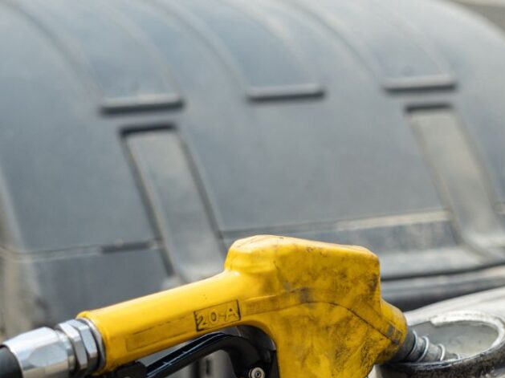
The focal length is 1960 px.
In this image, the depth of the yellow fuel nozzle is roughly 1.37 m.
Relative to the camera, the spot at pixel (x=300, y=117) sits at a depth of 2.14 m.
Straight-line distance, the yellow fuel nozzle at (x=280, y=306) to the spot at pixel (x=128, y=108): 0.76 m.
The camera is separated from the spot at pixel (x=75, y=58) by 2.09 m.
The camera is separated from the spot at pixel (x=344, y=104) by 2.17 m.
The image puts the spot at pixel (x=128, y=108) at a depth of 2.06 m.
